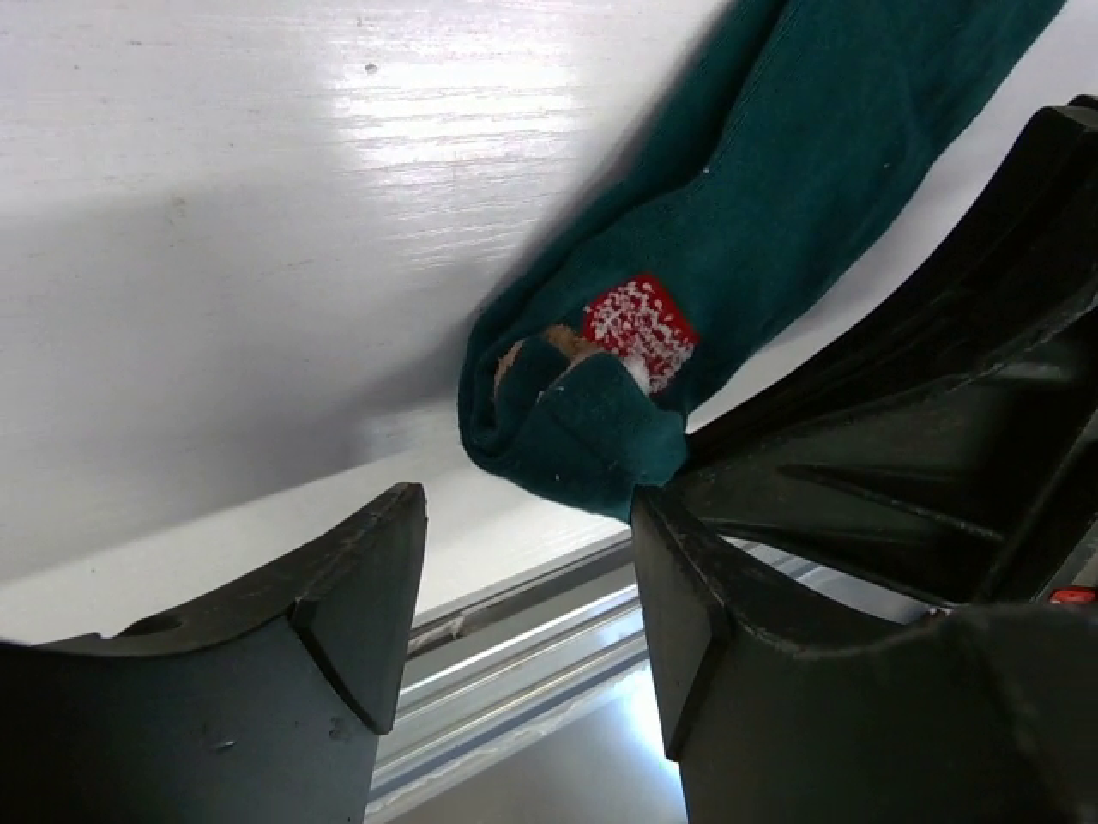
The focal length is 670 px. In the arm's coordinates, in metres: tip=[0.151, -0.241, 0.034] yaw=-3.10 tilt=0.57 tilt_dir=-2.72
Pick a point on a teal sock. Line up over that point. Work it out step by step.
Teal sock: pixel (814, 112)
Where the gripper would land: (526, 493)
Offset right in the picture ≈ 0.083 m
Offset up in the picture ≈ 0.066 m
Picture right, in the arm's axes = (cos(yaw), sin(yaw)) = (cos(-3.10), sin(-3.10)) = (-0.999, -0.042)
Picture up, in the arm's axes = (-sin(yaw), cos(yaw)) = (0.042, -0.999)
Move = offset right × picture right + offset up × picture up = 0.083 × (-0.999, -0.042) + 0.066 × (0.042, -0.999) = (-0.080, -0.069) m
Target = tip + move = (0.151, -0.241) + (-0.080, -0.069) = (0.071, -0.310) m
Distance to move = √((-0.080)² + (-0.069)²) = 0.106 m
Lined up before moving (within 0.02 m)? 0.106 ≥ 0.02, so no
